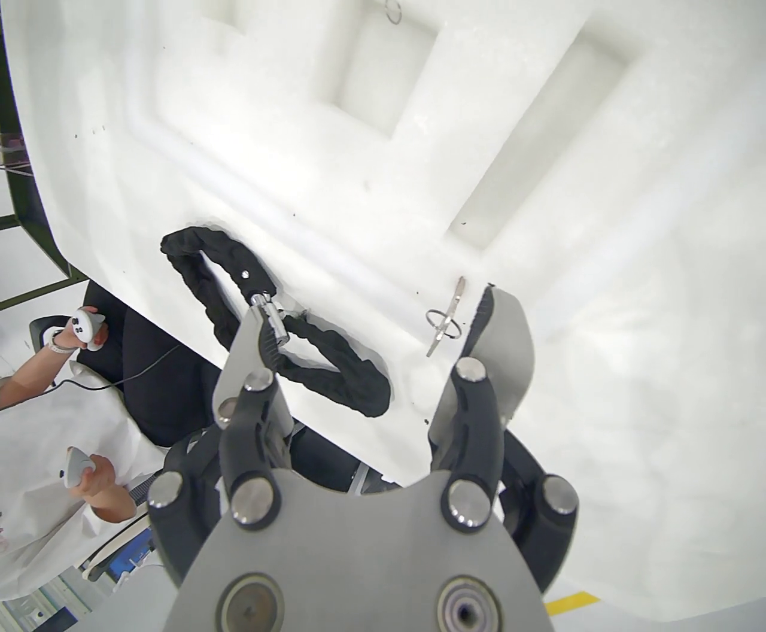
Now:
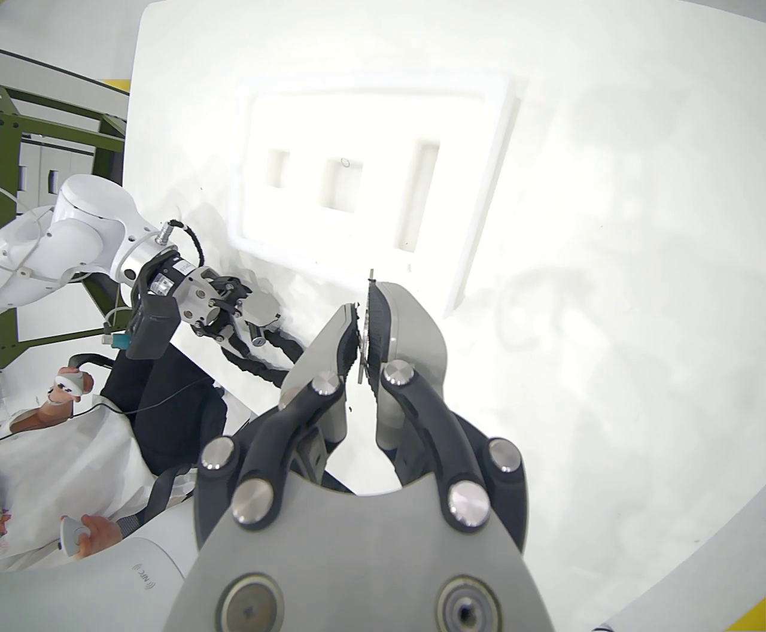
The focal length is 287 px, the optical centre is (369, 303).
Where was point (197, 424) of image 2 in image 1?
[198, 387]
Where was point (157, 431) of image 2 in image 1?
[150, 402]
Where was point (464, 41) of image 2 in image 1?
out of view
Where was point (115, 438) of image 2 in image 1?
[105, 411]
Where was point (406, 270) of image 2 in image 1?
[623, 240]
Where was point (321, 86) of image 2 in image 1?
out of view
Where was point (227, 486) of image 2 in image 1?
on the gripper
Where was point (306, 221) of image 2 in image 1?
[362, 108]
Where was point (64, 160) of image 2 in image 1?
out of view
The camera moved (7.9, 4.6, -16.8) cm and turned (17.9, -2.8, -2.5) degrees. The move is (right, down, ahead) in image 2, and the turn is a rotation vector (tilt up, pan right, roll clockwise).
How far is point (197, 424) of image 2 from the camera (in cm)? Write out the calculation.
Match in image 1: (198, 387)
Lens distortion: small
Without the rotation = (198, 387) rotated by (-17.9, 2.8, 2.5) degrees = (187, 485)
Disparity in y = 485 − 424 = 61 px
Pixels from centre = 485 − 303 = 182 px
Depth = (focal length × move down − pixels from centre × move ahead) ÷ disparity = (287 × 4.6 − 182 × (-16.8)) ÷ 61 = (1320.2 − (-3057.6)) ÷ 61 = 4377.8 ÷ 61 = 71.8 cm
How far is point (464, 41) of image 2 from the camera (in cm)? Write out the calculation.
Match in image 1: out of view, so can't triangulate
Depth by eye ≈ 24.4 cm
